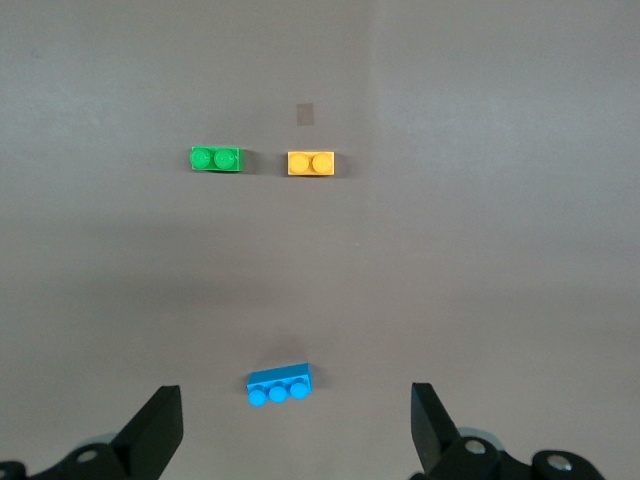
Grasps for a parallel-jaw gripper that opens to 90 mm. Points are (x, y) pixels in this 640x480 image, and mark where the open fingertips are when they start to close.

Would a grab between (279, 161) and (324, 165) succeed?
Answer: No

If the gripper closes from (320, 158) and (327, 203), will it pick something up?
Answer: No

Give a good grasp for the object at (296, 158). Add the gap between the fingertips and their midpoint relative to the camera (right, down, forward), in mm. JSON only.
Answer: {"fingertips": [[311, 145], [311, 181]], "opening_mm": 49, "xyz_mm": [-17, -112, 541]}

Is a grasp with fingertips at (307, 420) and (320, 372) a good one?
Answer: No

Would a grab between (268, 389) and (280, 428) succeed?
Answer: No

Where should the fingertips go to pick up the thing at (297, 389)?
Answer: [[275, 362], [285, 403]]

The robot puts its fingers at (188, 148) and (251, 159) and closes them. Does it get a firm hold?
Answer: Yes

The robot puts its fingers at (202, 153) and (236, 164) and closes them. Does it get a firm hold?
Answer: No

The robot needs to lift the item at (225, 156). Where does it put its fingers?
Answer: [[219, 141], [219, 176]]

